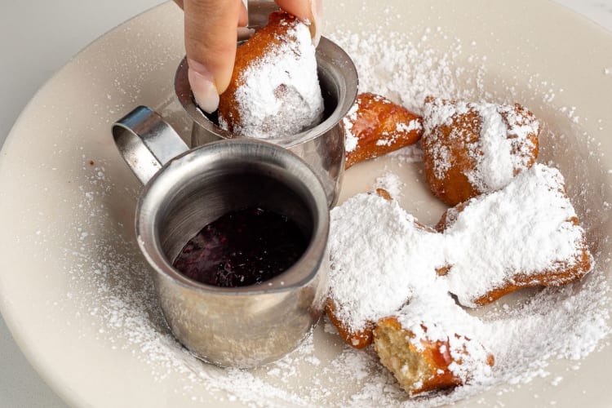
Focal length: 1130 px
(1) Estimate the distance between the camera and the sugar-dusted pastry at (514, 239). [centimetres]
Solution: 36.2 centimeters
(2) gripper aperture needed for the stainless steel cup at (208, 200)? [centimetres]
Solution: 5.6 centimeters
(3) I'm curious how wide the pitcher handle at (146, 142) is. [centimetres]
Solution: 1.8 centimeters
